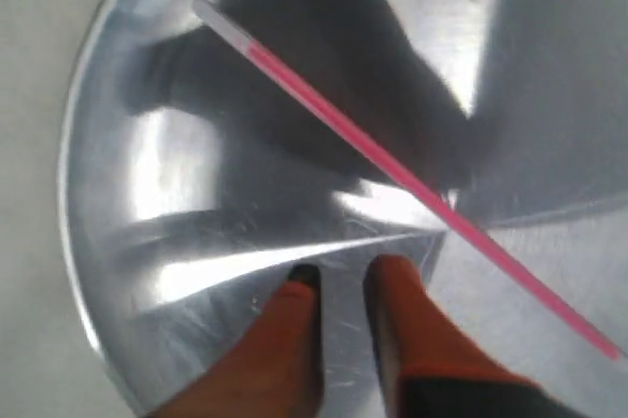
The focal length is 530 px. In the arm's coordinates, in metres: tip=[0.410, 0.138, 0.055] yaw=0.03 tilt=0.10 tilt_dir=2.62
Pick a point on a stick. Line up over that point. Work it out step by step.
Stick: pixel (398, 168)
Going straight down, the gripper lands at: (361, 200)
Error right in the image ≈ 0.012 m
Error up in the image ≈ 0.013 m
Image right, in the arm's axes = (cos(yaw), sin(yaw)) = (cos(0.03), sin(0.03)) = (1.000, 0.030)
Image up, in the arm's axes = (-sin(yaw), cos(yaw)) = (-0.030, 1.000)
Move = error right · image right + error up · image up = 0.012 · (1.000, 0.030) + 0.013 · (-0.030, 1.000) = (0.012, 0.013) m
New position = tip + move = (0.410, 0.138) + (0.012, 0.013) = (0.422, 0.151) m
Length of the move = √(0.012² + 0.013²) = 0.018 m
Already lined up (within 0.02 m)? 0.018 < 0.02, so yes
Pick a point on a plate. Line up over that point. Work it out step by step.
Plate: pixel (119, 184)
Going straight down, the gripper lands at: (361, 200)
Error right in the image ≈ -0.084 m
Error up in the image ≈ 0.004 m
Image right, in the arm's axes = (cos(yaw), sin(yaw)) = (cos(0.03), sin(0.03)) = (1.000, 0.030)
Image up, in the arm's axes = (-sin(yaw), cos(yaw)) = (-0.030, 1.000)
Move = error right · image right + error up · image up = -0.084 · (1.000, 0.030) + 0.004 · (-0.030, 1.000) = (-0.084, 0.001) m
New position = tip + move = (0.410, 0.138) + (-0.084, 0.001) = (0.326, 0.139) m
Length of the move = √((-0.084)² + 0.001²) = 0.084 m
Already lined up (within 0.02 m)? 0.084 ≥ 0.02, so no
